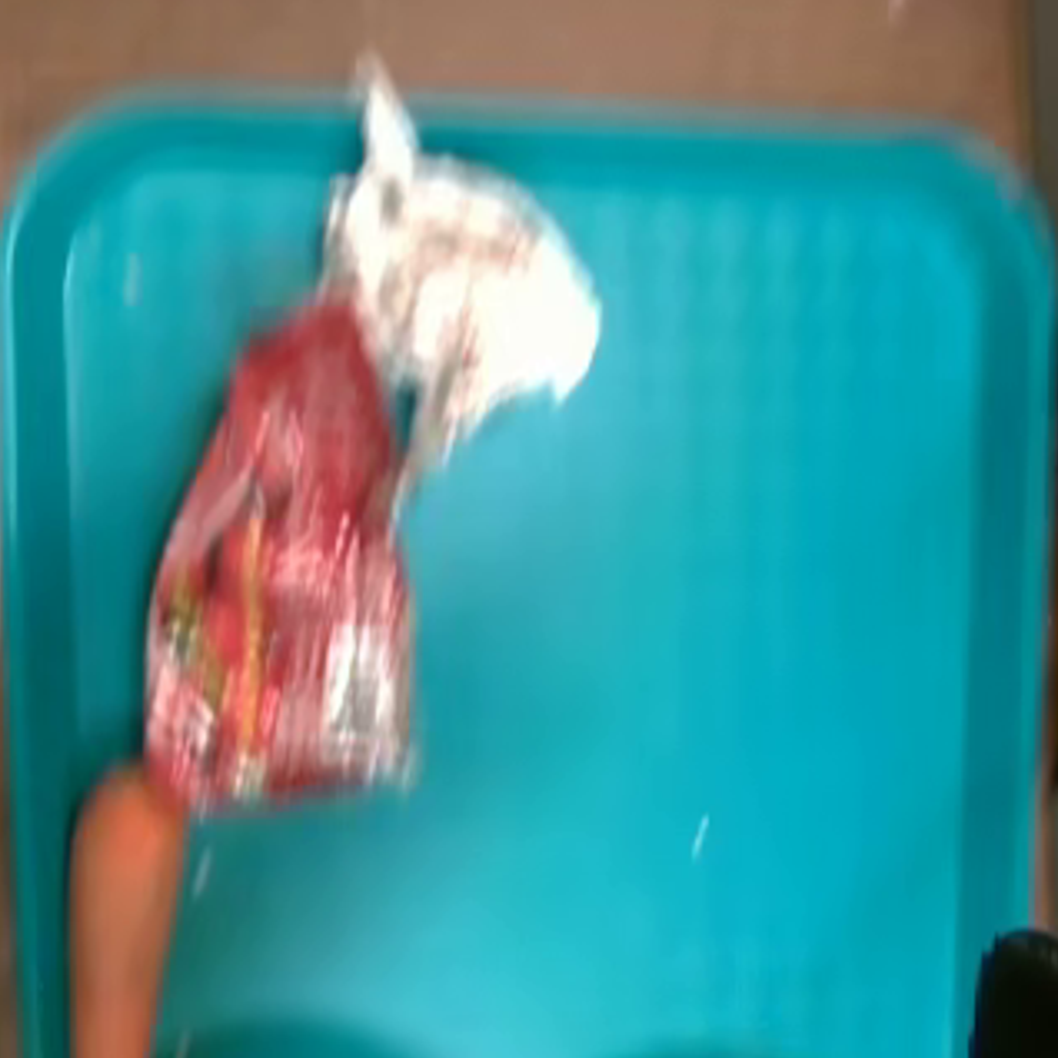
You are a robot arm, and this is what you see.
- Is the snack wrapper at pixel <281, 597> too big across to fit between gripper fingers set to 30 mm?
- Yes.
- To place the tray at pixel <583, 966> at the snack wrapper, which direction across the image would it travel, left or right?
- Left.
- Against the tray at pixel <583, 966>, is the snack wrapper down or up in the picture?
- Up.
